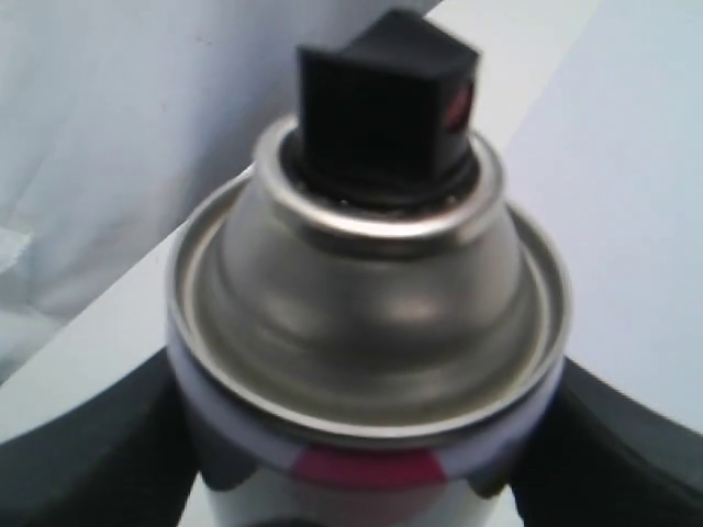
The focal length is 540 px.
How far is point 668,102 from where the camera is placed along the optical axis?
27.4 cm

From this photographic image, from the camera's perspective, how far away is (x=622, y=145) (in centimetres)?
27.8

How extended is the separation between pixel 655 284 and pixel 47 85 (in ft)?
1.477

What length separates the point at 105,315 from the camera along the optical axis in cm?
47.9

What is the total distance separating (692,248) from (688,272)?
1.1 centimetres

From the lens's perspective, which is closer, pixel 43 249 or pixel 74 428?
pixel 74 428

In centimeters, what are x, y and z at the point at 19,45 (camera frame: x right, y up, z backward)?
(-24.9, 14.6, -41.1)

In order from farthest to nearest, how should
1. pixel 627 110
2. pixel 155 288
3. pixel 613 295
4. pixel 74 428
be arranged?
pixel 155 288
pixel 627 110
pixel 613 295
pixel 74 428

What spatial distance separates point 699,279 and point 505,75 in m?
0.166

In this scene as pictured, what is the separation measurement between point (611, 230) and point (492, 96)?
117 millimetres

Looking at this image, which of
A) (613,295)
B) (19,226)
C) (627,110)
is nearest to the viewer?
(613,295)

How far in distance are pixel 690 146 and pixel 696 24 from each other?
7.4cm

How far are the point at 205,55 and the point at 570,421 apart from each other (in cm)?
45.8

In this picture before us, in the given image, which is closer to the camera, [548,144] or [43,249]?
[548,144]

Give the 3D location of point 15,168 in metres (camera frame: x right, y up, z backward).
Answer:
(-0.293, 0.062, -0.480)

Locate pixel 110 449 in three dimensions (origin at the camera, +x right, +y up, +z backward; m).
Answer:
(-0.032, -0.028, -0.073)

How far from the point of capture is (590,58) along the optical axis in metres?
0.309

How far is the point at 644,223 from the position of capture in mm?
256

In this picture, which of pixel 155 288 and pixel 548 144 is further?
pixel 155 288

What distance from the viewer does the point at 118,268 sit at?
24.22 inches

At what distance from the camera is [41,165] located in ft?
1.601

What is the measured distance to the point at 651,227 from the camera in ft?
0.830

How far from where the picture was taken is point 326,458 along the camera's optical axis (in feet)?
0.236
